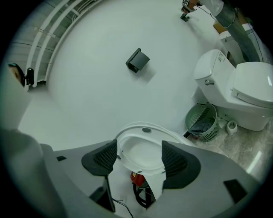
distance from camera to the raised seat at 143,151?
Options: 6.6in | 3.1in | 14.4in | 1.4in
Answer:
14.4in
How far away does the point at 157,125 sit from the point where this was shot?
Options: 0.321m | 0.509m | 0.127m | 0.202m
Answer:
0.321m
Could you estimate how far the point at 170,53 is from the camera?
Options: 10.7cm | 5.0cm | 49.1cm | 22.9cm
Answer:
49.1cm
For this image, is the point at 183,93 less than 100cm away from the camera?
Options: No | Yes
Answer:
Yes
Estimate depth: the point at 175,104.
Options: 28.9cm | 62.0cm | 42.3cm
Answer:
62.0cm
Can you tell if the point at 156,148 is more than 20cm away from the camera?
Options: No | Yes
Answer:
Yes
